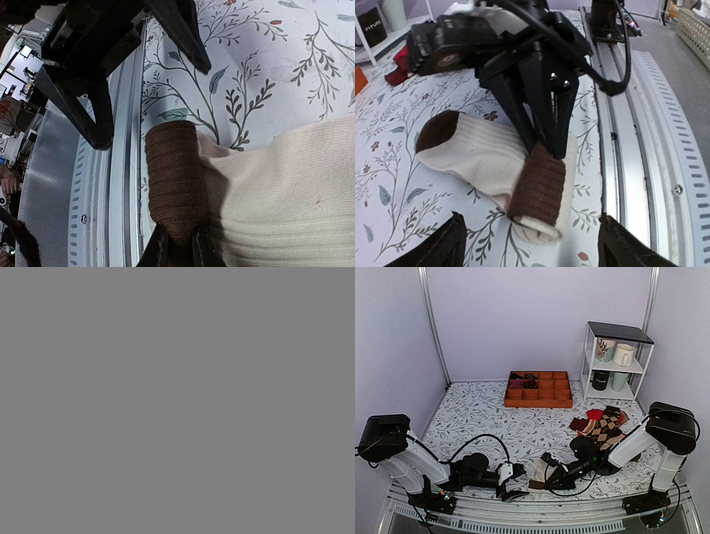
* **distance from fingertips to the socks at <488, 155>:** 3 inches
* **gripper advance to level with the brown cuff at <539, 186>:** 1 inch
